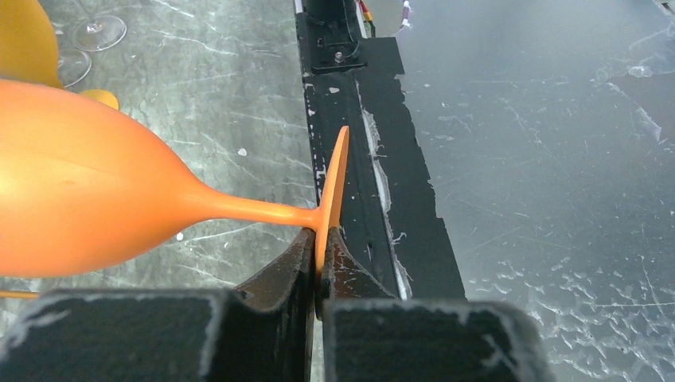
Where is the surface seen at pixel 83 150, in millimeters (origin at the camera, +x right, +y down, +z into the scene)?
(-87, -15, 117)

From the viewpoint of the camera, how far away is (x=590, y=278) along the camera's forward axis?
0.986 ft

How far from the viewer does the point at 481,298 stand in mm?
292

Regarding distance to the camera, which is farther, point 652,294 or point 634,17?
point 634,17

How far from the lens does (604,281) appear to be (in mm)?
300

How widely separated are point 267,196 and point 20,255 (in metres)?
0.23

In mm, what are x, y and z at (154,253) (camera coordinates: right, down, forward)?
(-169, 56, 316)

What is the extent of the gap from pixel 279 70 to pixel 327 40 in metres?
0.07

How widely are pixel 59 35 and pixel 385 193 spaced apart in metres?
0.48

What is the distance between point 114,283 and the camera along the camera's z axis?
0.996 feet

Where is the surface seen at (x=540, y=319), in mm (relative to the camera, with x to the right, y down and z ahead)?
(171, 106, 285)

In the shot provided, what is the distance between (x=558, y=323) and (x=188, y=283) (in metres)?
0.32

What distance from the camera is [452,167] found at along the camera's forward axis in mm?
350

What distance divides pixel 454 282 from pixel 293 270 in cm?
24.0

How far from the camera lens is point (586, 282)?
0.979 feet

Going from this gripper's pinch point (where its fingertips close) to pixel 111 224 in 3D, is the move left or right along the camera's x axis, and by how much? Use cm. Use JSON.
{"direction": "left", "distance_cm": 7.4}

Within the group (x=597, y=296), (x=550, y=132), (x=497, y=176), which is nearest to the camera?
(x=597, y=296)

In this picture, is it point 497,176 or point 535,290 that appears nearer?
point 535,290

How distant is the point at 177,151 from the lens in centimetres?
36.6

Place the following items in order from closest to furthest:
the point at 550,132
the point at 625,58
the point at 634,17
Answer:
the point at 550,132, the point at 625,58, the point at 634,17

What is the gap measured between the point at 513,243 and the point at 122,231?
30.8 cm

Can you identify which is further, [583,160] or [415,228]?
[583,160]

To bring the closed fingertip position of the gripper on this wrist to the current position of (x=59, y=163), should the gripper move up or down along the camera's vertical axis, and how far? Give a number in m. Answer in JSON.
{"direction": "up", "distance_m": 0.027}

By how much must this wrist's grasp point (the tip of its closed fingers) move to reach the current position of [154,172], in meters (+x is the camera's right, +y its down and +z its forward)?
(-0.061, -0.025, -0.023)

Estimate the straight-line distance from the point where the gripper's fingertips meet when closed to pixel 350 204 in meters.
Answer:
0.19

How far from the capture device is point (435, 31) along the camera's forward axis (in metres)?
0.44

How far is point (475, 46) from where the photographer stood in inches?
16.94
